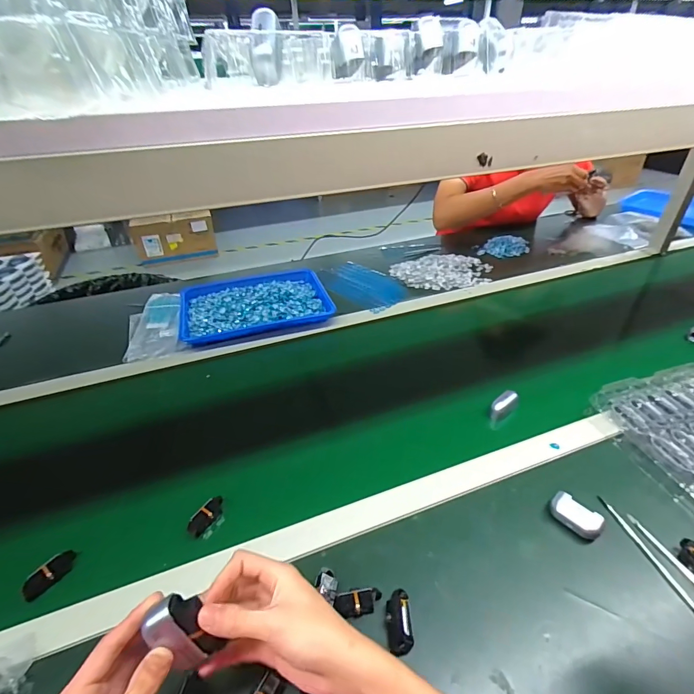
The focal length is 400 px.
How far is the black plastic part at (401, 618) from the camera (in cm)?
41.0
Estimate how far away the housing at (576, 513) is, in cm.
49.8
